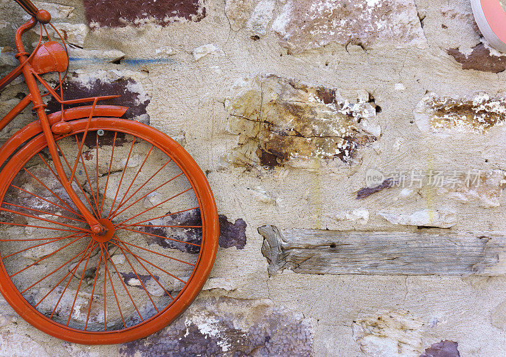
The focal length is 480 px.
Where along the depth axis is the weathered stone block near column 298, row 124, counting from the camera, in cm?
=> About 144.7cm.
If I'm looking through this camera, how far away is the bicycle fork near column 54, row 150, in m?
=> It's roughly 1.393m from the lens.
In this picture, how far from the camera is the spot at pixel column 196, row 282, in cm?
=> Its depth is about 143.5cm.
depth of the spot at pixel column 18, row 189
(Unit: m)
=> Close to 1.468m.
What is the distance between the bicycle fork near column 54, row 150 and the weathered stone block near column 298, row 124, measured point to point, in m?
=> approx 0.720m
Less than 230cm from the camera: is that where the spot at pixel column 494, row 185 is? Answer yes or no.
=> yes
